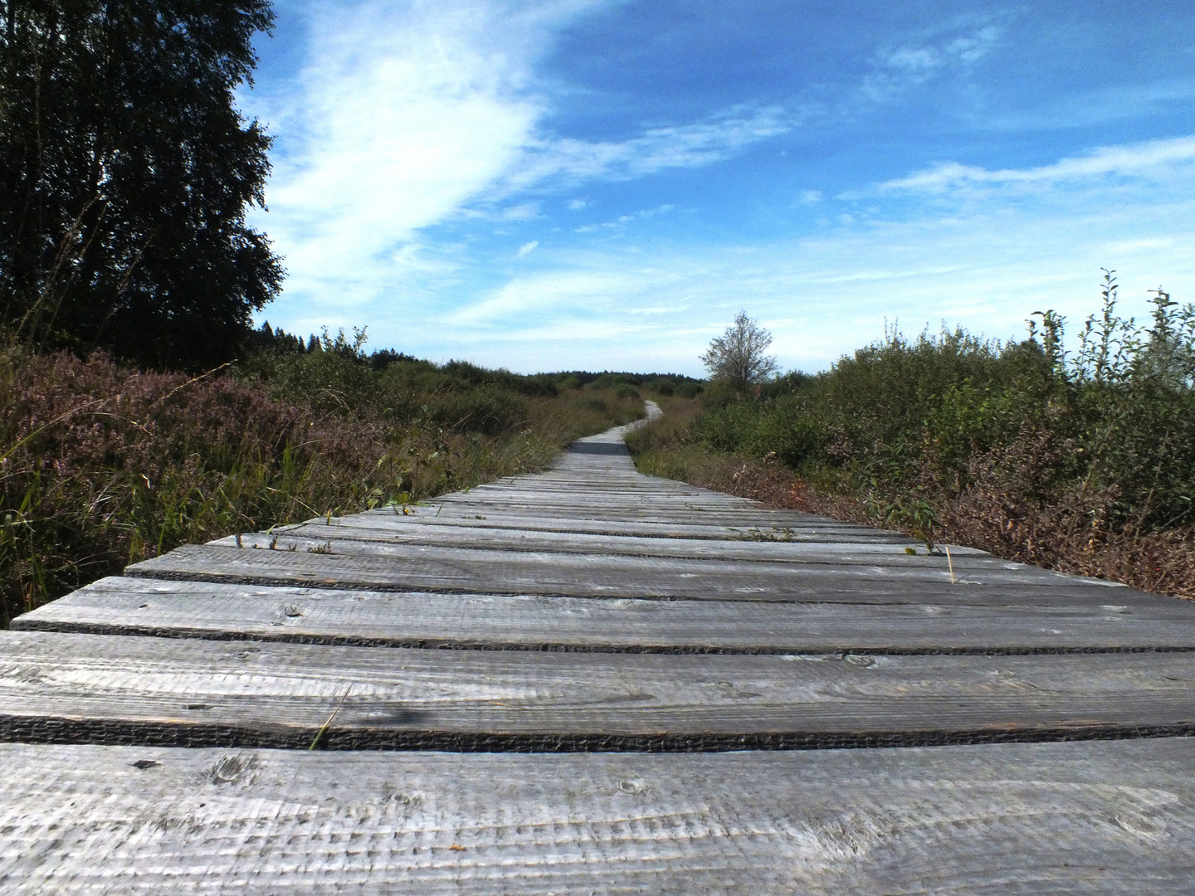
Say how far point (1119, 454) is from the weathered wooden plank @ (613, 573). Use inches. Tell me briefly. A string stretched from point (1119, 454) to the weathered wooden plank @ (613, 573) would measure 35.6 in.
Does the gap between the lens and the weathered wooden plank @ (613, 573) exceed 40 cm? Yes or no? yes
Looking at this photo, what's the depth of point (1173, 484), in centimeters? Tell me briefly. Point (1173, 484) appears at a camera distance of 132.0 cm.
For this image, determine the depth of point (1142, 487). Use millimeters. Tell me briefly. The depth of point (1142, 487) is 1319 mm.
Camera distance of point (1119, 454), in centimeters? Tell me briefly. From where the picture was taken, point (1119, 454) is about 132.9 cm away.
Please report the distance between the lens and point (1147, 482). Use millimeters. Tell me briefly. From the lens, point (1147, 482) is about 1324 mm away.
